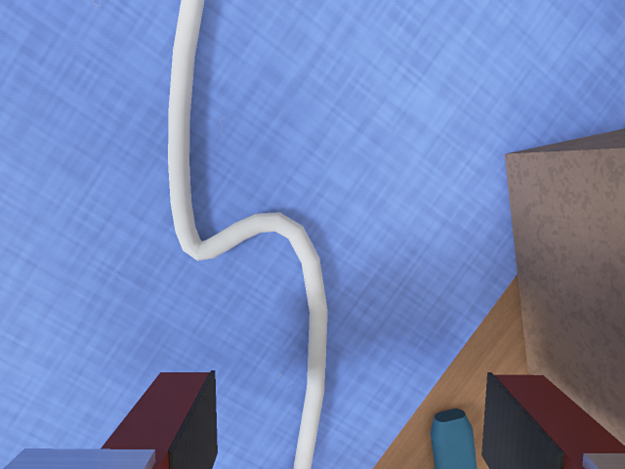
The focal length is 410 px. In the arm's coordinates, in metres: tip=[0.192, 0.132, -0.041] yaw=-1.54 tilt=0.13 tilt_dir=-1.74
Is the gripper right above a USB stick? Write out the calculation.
USB stick: pixel (452, 441)
Spot straight below the gripper: (328, 353)
Gap right in the picture ≈ 0.042 m
Gap up in the picture ≈ -0.030 m
Picture right, in the arm's axes = (cos(yaw), sin(yaw)) = (cos(-1.54), sin(-1.54)) = (0.031, -1.000)
Picture up, in the arm's axes = (-sin(yaw), cos(yaw)) = (1.000, 0.031)
Move = gap right · picture right + gap up · picture up = 0.042 · (0.031, -1.000) + (-0.030) · (1.000, 0.031) = (-0.029, -0.043) m
New position = tip + move = (0.192, 0.132) + (-0.029, -0.043) = (0.163, 0.089) m
Distance to move = √((-0.029)² + (-0.043)²) = 0.052 m
Lined up (within 0.02 m)? 0.052 ≥ 0.02, so no
